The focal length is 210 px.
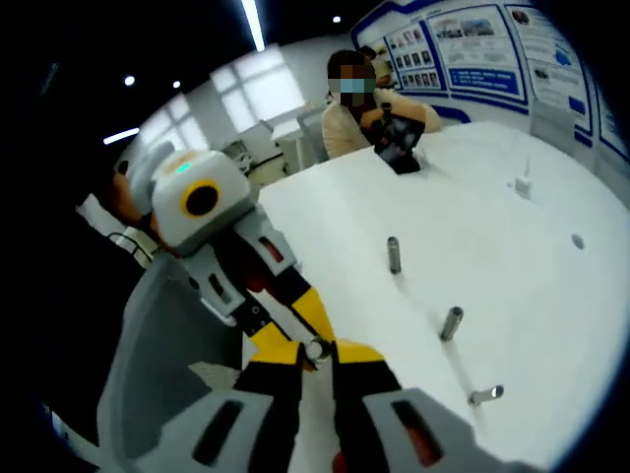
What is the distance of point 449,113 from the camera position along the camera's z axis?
1.96 m

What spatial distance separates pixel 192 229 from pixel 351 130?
0.76 metres

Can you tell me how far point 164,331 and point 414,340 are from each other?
0.32 metres

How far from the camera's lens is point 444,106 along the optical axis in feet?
6.47

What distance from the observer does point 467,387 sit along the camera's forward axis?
0.13 metres

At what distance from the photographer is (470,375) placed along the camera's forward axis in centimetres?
13.4

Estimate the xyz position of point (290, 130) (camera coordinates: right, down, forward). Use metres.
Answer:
(-0.269, -1.120, 1.809)

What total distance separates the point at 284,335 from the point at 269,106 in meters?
4.42

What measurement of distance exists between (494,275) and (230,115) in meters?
4.56

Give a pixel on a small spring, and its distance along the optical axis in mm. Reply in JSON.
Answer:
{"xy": [317, 349], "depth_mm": 125}

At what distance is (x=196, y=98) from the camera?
2880 millimetres

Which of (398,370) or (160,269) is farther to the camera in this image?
(160,269)

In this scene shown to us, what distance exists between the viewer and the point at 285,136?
5.727 feet

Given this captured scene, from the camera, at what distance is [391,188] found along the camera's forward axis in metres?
0.42

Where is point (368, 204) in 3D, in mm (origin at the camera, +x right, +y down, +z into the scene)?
(102, -81, 407)

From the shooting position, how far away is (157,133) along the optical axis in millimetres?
3020

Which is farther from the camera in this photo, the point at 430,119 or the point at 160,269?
the point at 430,119

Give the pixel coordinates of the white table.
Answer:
(522, 286)

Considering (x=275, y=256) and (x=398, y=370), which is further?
(x=398, y=370)
